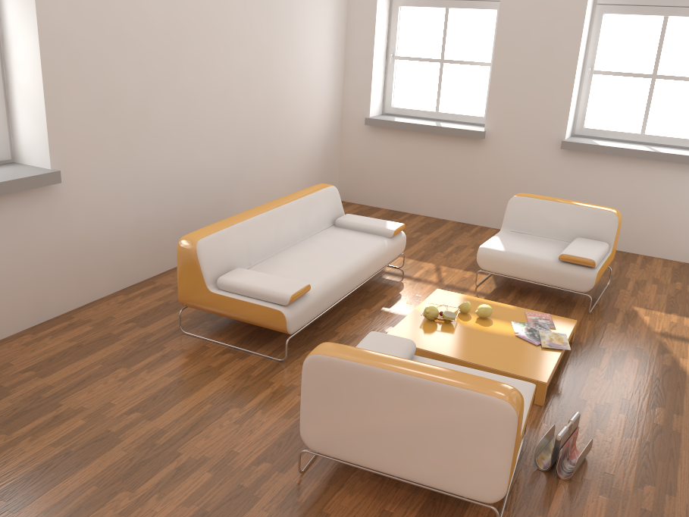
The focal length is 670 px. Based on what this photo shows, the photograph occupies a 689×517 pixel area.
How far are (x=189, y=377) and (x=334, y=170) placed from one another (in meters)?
4.32

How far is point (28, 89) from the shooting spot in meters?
4.14

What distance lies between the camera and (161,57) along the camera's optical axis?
493cm

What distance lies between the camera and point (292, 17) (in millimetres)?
6362

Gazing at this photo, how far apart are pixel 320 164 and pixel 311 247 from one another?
2.55 metres

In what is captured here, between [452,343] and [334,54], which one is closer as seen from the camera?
[452,343]

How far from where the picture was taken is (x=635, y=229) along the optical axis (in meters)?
6.52

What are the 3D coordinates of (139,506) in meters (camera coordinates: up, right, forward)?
(-1.05, -0.86, 2.81)

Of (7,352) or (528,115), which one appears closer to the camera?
(7,352)

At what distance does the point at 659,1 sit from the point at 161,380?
18.1ft

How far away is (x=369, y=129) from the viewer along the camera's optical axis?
7.52 m

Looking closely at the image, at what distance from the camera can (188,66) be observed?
17.1 feet

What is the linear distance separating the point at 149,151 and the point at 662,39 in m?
4.74

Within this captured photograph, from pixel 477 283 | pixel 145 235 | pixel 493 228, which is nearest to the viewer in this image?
pixel 145 235

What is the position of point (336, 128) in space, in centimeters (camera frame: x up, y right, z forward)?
(146, -9, 759)

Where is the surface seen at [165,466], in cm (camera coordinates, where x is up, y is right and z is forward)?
(-96, -82, 307)

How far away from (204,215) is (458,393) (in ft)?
12.0

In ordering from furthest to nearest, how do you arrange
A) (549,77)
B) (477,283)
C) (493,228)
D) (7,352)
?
(493,228) → (549,77) → (477,283) → (7,352)

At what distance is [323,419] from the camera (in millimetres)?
2885

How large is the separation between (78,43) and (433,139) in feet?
13.0

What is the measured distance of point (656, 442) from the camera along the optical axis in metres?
3.49

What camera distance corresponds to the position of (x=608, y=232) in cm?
541
